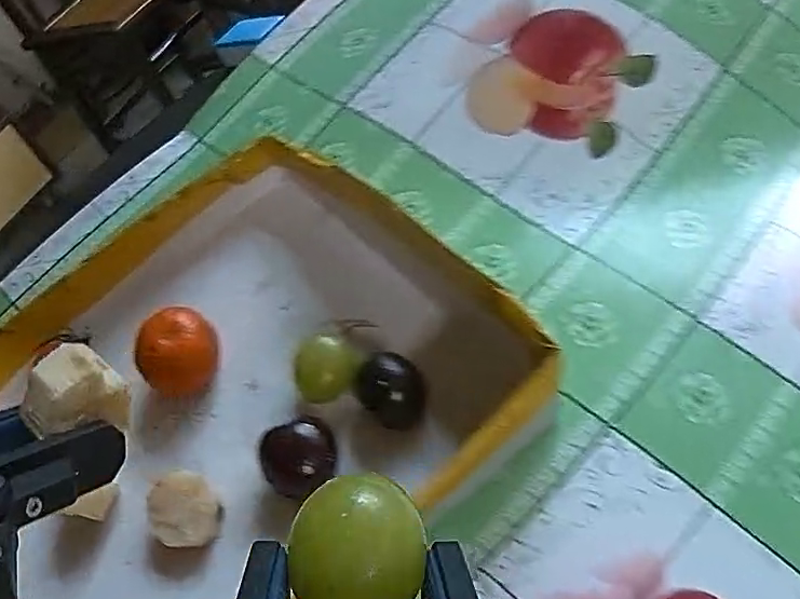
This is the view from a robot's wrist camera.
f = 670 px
Q1. Cropping away the upper part of the picture bit by bit, which of the orange located at column 177, row 342 or the green grape located at column 357, row 536 is the last to remain?
A1. the green grape

Q2. Which side of the green grape located at column 357, row 536, right or left in the image, would need padding to protect it from a sideways knock against the orange located at column 177, row 342?
A2. left

Q3. Is the pixel column number of the orange located at column 177, row 342 lower than that of the image's centre column?
A3. yes

Q4. After rotating the image 180 degrees, would the green grape located at column 357, row 536 be shown higher than the orange located at column 177, row 342?
A4. yes

